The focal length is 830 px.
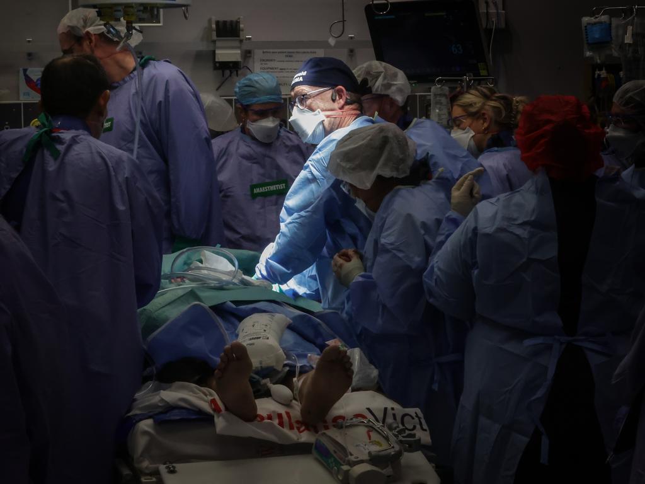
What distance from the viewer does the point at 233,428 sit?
2.08 metres

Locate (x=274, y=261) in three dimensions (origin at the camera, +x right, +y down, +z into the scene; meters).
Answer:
(-0.20, 0.08, 3.50)

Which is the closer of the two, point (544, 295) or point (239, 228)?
point (544, 295)

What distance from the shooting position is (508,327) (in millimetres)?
2432

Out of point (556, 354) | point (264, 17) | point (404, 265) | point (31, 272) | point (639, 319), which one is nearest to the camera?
point (31, 272)

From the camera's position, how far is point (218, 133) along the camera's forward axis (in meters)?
5.23

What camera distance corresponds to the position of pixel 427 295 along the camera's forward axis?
2662 mm

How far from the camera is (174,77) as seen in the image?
11.7ft

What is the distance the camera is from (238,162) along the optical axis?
442cm

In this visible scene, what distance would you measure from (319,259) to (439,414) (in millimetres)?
986

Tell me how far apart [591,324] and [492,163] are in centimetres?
139

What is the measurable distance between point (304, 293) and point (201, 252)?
63cm

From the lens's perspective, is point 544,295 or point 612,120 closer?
point 544,295

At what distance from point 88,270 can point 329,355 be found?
0.73 meters

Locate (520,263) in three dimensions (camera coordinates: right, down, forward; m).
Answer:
(0.56, 0.06, 2.32)

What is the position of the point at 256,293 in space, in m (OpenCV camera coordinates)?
(-0.23, 0.18, 2.91)

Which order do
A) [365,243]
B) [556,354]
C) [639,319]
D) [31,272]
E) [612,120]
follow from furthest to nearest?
1. [612,120]
2. [365,243]
3. [556,354]
4. [639,319]
5. [31,272]

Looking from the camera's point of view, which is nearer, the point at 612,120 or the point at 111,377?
the point at 111,377

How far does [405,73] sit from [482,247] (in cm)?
296

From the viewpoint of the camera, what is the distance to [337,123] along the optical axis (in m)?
3.82

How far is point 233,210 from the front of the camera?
14.3 ft

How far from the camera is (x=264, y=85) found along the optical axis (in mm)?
4266

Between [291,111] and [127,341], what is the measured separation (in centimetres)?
183
